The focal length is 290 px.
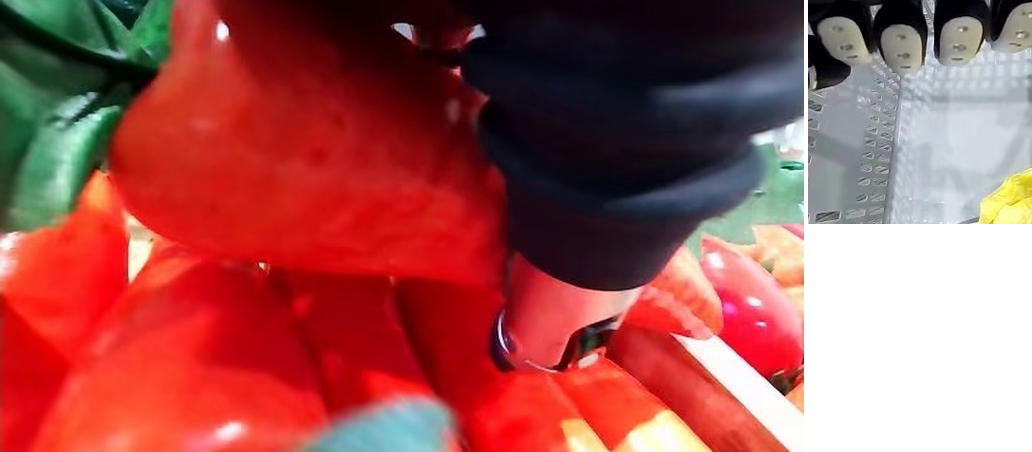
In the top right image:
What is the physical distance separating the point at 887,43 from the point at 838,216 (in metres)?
0.23

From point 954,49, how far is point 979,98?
0.946ft

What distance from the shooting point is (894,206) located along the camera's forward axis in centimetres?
33.9

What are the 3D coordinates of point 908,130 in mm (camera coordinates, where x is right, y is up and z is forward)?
(-15, -22, 358)

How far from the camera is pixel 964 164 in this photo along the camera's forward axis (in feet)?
1.13

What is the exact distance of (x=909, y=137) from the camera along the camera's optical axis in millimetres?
356

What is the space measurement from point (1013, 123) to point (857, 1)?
0.32 meters

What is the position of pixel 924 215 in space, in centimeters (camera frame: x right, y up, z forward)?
(0.4, -11.5, 34.0)

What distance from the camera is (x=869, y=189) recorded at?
30.6 centimetres

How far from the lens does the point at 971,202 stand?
343mm

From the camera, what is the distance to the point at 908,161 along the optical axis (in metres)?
0.35

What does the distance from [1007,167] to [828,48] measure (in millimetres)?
301

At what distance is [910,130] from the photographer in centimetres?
35.9

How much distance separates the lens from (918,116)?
1.198ft

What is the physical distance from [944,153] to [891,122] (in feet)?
0.24

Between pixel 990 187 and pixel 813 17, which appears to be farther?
pixel 990 187

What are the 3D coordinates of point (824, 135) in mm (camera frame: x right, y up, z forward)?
(-78, -19, 232)

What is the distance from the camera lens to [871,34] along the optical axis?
0.274ft

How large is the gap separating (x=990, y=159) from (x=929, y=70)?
13.6 cm

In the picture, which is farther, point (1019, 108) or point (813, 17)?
point (1019, 108)
